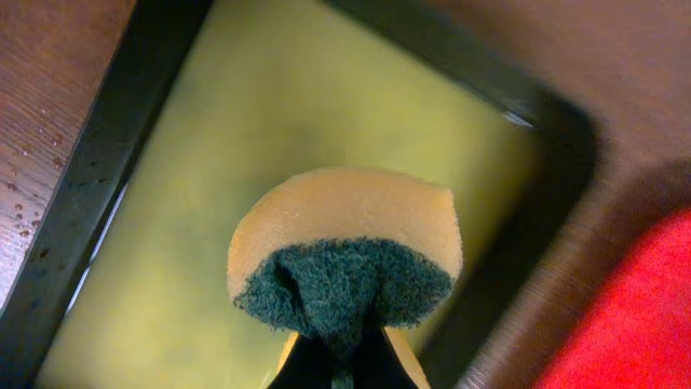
proximity winner the surface at x=553, y=38 vs the black-rimmed tray seen at x=97, y=195:
the black-rimmed tray seen at x=97, y=195
range to the surface at x=329, y=224:
3 inches
greater camera distance (the surface at x=633, y=178, the surface at x=323, y=228):
the surface at x=633, y=178
